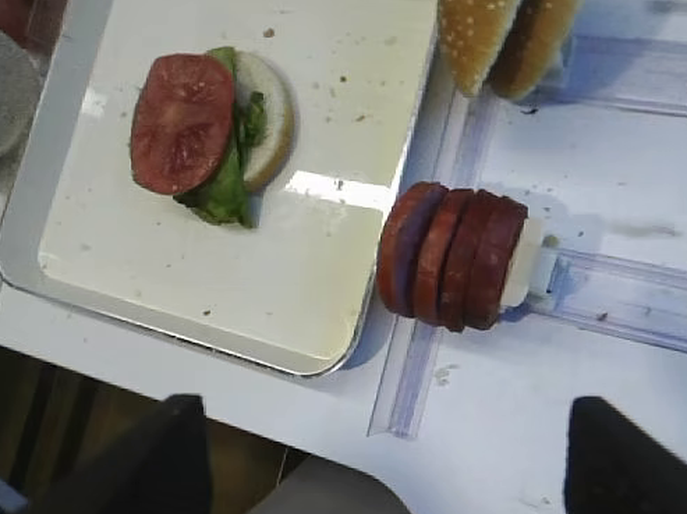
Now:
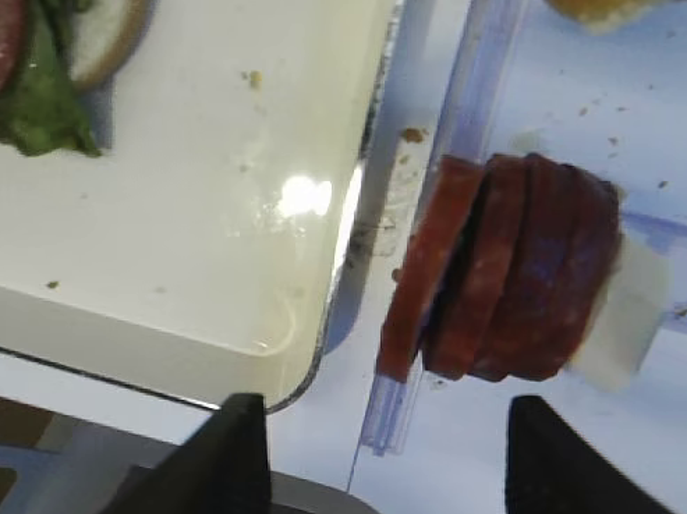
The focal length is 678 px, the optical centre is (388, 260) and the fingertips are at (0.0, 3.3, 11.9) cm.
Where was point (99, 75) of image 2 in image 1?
[258, 180]
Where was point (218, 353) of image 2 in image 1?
[297, 356]
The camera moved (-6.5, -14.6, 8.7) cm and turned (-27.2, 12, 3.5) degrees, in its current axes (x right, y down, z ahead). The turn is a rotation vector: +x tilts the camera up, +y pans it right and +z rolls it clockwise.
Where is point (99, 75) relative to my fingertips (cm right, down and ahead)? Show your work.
Same point in image 1: (258, 180)
Lens distortion: small
Corrected for the turn = (258, 180) rotated by (27.2, -12, -3.5) degrees = (37, -203)
Shift in y = -203 - 75 = -278 px
Pixels from centre = -203 - 260 = -463 px
Depth = (focal length * move down - pixels from centre * move ahead) / shift = (678 * (-14.6) - (-463) * 8.7) / (-278) = (-9898.8 - (-4028.1)) / (-278) = -5870.7 / (-278) = 21.1 cm
Right of the camera = (x - centre x) * depth / focal length = (99 - 388) * 21.1 / 678 = -9.0 cm
Down from the camera = (y - centre y) * depth / focal length = (75 - 260) * 21.1 / 678 = -5.8 cm
Offset = (right, down, depth) - fingertips = (-9.0, -5.8, 21.1) - (0.0, 3.3, 11.9) = (-9.0, -9.1, 9.2) cm
Between the fingers? no
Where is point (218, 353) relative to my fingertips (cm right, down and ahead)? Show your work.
Same point in image 1: (297, 356)
Lens distortion: small
Corrected for the turn = (297, 356) rotated by (27.2, -12, -3.5) degrees = (131, 31)
Shift in y = 31 - 353 = -322 px
Pixels from centre = 31 - 260 = -229 px
Depth = (focal length * move down - pixels from centre * move ahead) / shift = (678 * (-14.6) - (-229) * 8.7) / (-322) = (-9898.8 - (-1992.3)) / (-322) = -7906.5 / (-322) = 24.6 cm
Right of the camera = (x - centre x) * depth / focal length = (218 - 388) * 24.6 / 678 = -6.2 cm
Down from the camera = (y - centre y) * depth / focal length = (353 - 260) * 24.6 / 678 = 3.4 cm
Offset = (right, down, depth) - fingertips = (-6.2, 3.4, 24.6) - (0.0, 3.3, 11.9) = (-6.2, 0.1, 12.7) cm
Between the fingers? no
